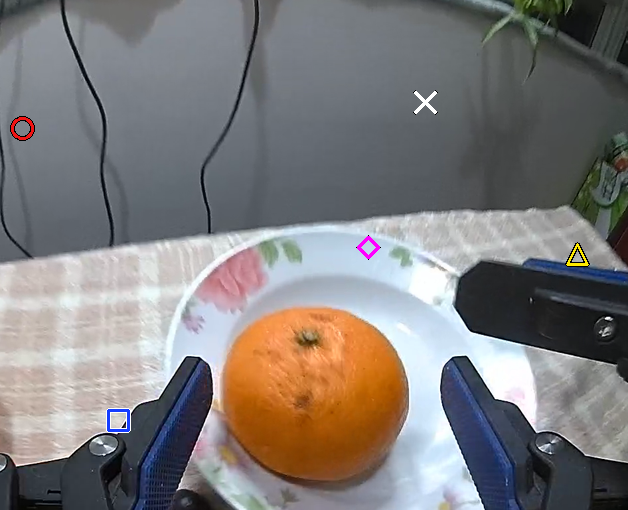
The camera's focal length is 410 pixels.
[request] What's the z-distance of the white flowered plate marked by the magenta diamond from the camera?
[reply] approximately 244 mm
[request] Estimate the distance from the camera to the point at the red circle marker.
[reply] approximately 316 mm
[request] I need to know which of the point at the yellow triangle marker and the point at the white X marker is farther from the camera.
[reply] the point at the white X marker
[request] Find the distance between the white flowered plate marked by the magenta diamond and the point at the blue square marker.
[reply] approximately 169 mm
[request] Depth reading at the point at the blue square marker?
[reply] approximately 163 mm
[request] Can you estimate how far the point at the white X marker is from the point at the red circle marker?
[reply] approximately 463 mm
